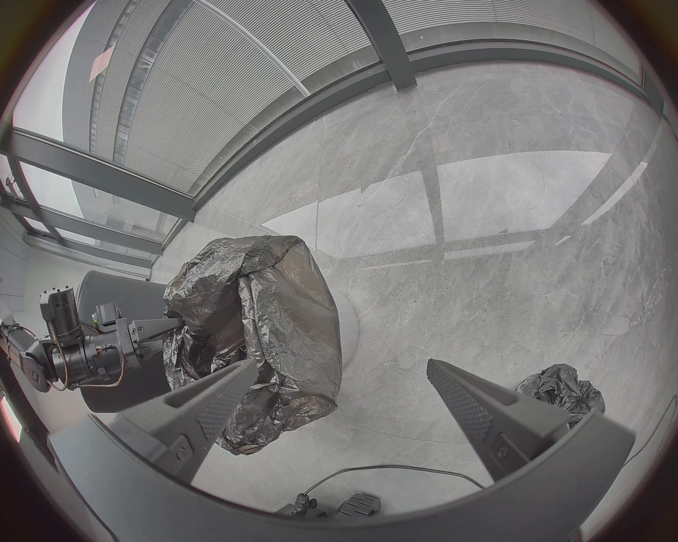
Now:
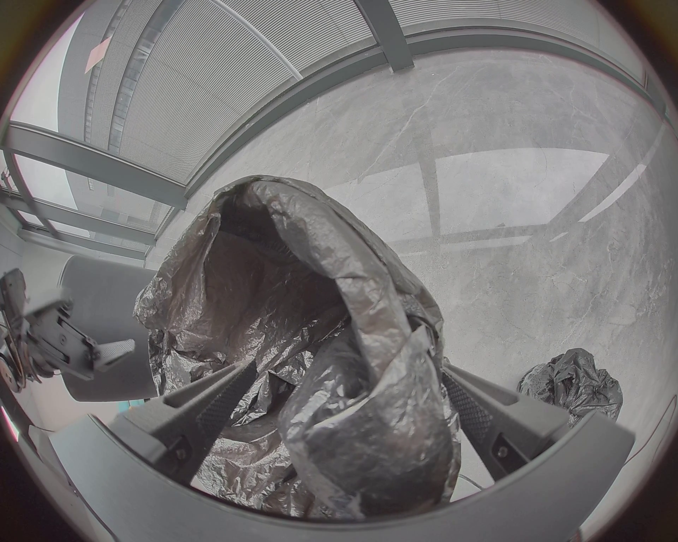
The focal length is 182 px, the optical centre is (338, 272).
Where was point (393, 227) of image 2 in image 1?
[400, 249]
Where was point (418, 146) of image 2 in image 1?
[423, 170]
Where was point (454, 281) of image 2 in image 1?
[456, 299]
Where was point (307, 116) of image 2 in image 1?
[314, 134]
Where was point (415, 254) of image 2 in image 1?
[420, 275]
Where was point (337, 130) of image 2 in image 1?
[344, 151]
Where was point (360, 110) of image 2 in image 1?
[366, 131]
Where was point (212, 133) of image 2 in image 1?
[220, 147]
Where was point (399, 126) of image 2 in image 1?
[404, 149]
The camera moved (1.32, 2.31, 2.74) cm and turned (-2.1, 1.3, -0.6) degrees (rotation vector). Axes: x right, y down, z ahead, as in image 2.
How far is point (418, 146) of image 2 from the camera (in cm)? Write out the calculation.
Match in image 1: (423, 170)
Lens distortion: too large to triangulate
Estimated depth ≈ 28.1 cm
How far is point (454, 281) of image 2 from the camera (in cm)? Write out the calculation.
Match in image 1: (456, 299)
Lens distortion: too large to triangulate
Estimated depth ≈ 23.6 cm
